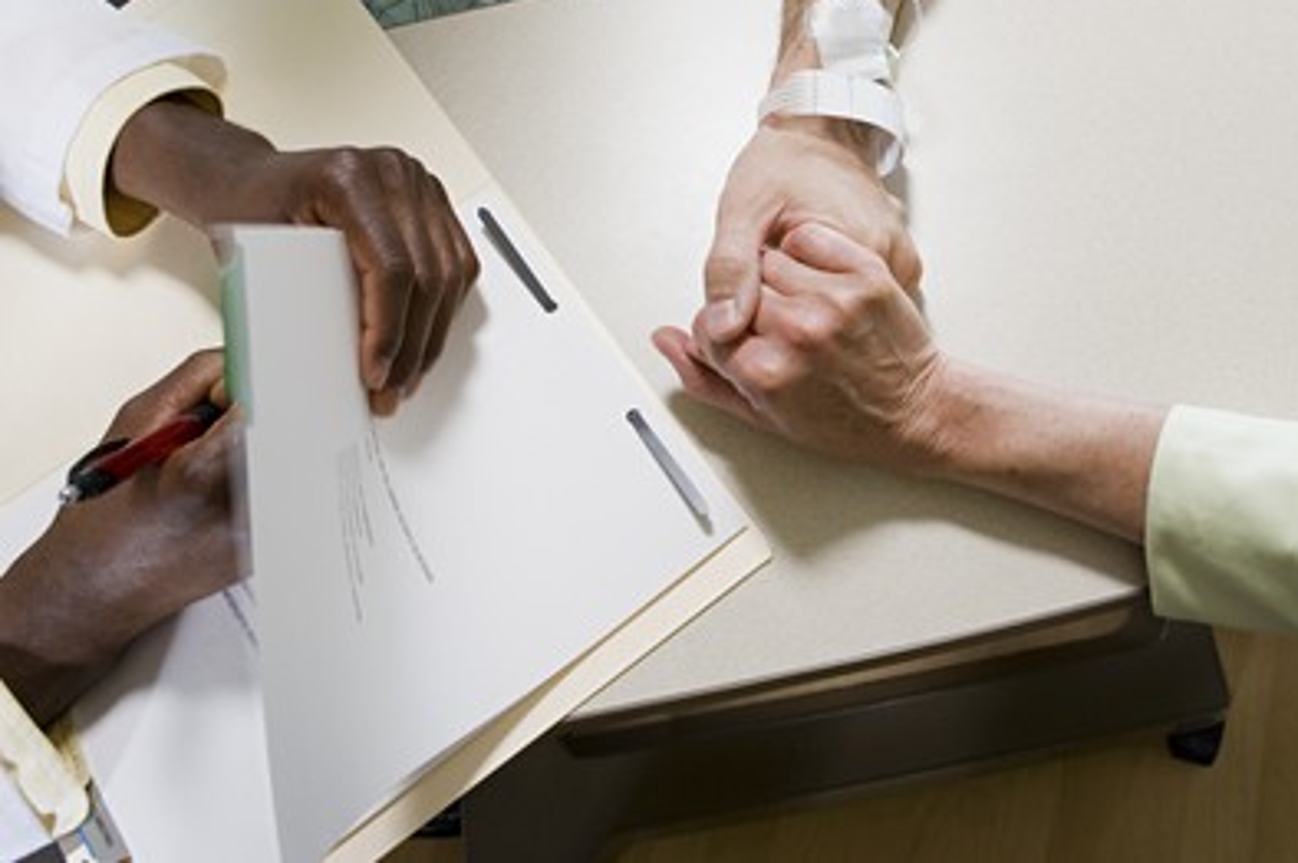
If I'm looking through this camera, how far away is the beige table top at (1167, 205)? Around 1034 mm.
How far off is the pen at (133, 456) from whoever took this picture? Around 918 mm.
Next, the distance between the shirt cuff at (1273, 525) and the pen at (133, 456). Around 504 mm.
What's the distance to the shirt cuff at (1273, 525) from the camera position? Around 954 mm.
